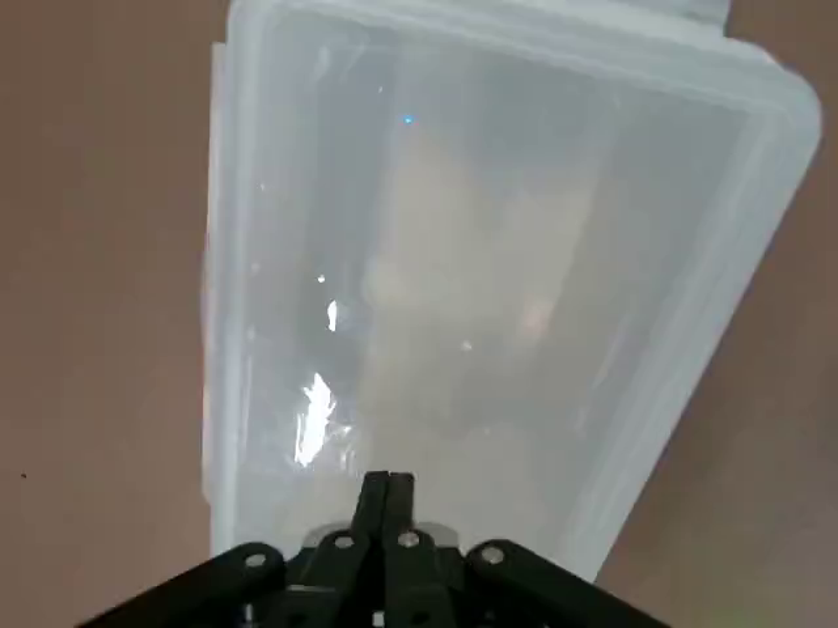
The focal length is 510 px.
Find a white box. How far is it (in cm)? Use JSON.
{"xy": [485, 301], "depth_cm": 26.1}
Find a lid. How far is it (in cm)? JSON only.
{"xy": [458, 196], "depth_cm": 24.0}
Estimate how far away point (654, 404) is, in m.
0.295
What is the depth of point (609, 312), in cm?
26.8
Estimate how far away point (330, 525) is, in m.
0.307
